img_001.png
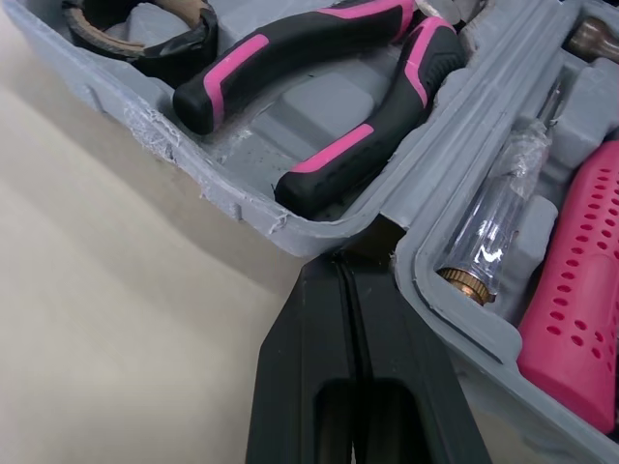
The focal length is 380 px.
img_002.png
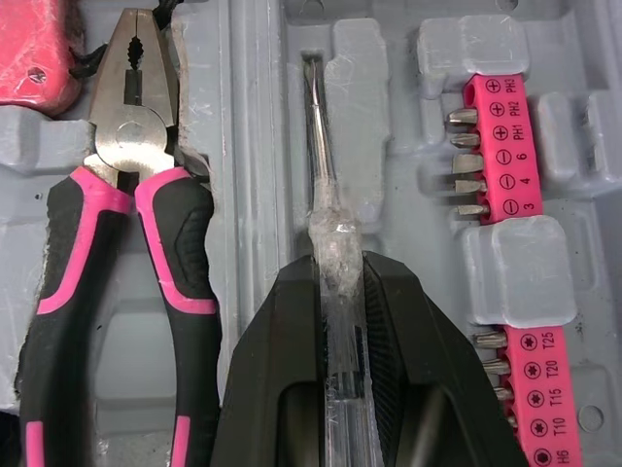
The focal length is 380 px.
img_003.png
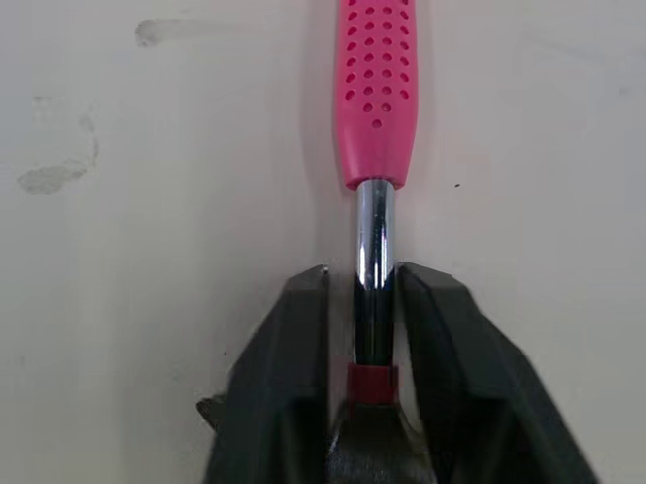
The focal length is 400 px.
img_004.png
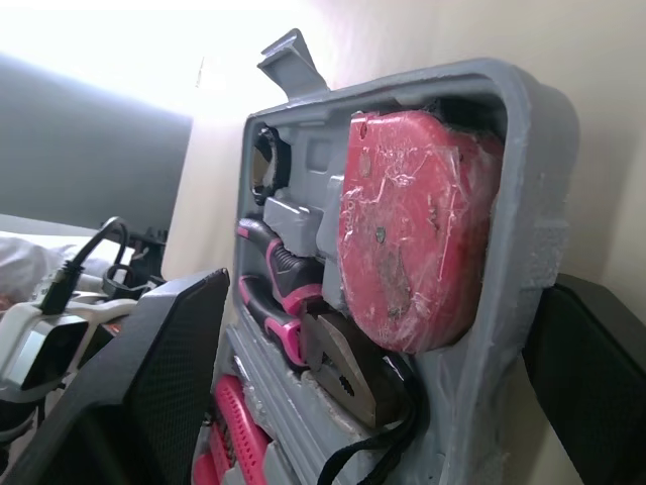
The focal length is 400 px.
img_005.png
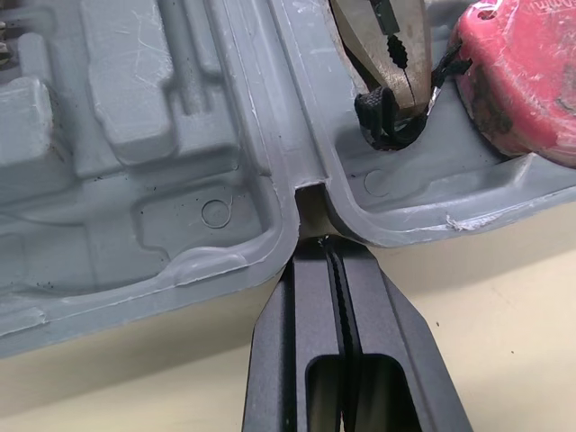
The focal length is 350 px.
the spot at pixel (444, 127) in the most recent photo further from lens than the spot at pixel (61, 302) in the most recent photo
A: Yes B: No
A

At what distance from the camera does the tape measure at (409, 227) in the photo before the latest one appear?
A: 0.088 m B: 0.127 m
A

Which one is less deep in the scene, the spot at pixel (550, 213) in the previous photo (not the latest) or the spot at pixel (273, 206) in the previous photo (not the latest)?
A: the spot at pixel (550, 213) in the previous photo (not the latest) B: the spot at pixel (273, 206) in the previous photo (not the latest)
A

